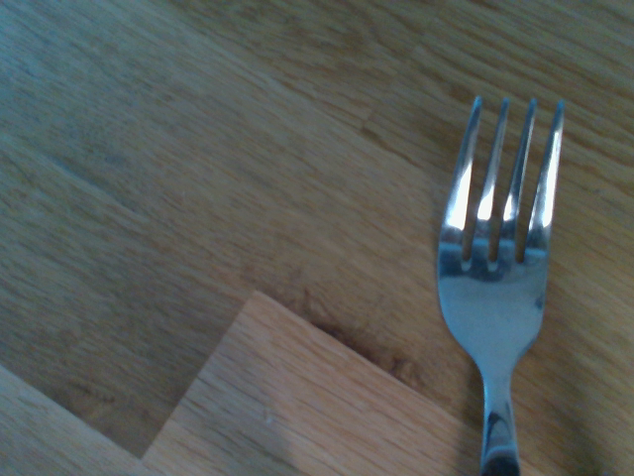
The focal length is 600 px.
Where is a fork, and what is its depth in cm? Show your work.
Pixel: (491, 299)
Edges: (438, 279), (545, 291)
Apparent size = √((545 − 438)² + (291 − 279)²) = 108 px
Real size ≈ 2.5 cm
Depth = focal length × real size ÷ apparent size = 600 × 2.5 ÷ 108 = 13.9 cm
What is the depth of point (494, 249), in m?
0.150
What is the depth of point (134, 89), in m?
0.158
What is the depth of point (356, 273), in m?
0.150
